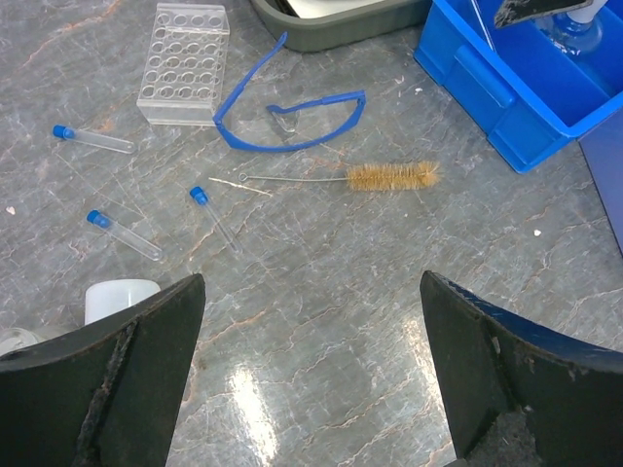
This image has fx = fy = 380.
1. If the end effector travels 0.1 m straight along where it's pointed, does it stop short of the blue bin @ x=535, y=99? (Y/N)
Y.
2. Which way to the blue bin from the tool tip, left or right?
right
